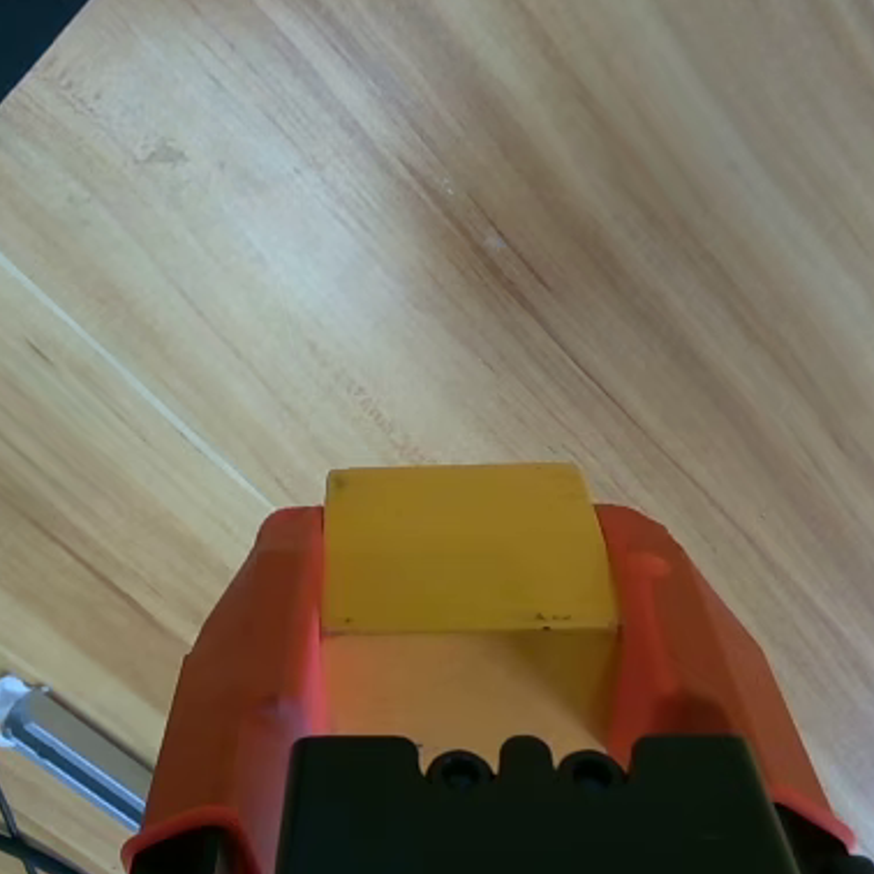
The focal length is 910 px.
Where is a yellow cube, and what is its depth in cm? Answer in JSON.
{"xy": [465, 551], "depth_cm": 13.1}
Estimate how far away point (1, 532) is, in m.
0.282
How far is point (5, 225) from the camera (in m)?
0.235
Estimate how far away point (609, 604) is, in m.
0.124
